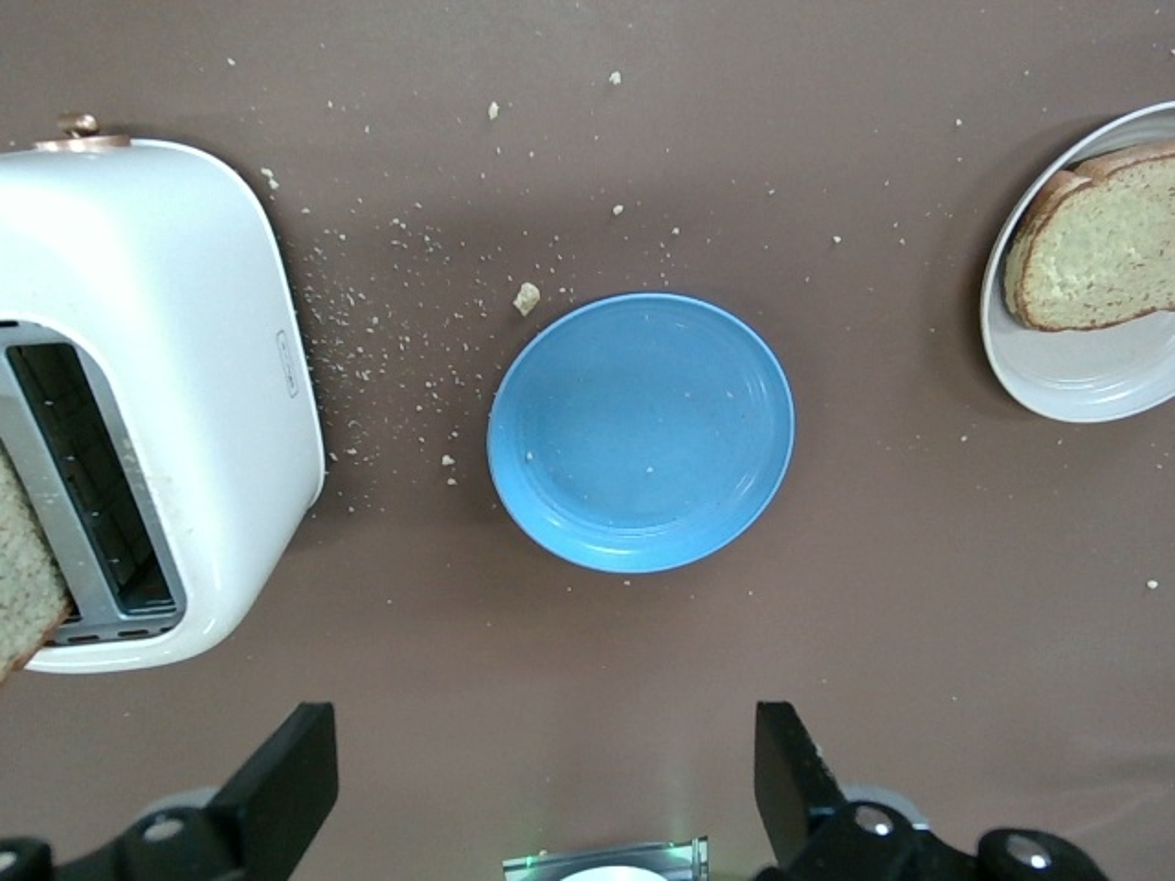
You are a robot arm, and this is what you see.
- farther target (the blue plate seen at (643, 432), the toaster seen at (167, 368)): the blue plate
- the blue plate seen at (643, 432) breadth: 19.8 cm
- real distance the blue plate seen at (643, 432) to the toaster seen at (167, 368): 28.1 cm
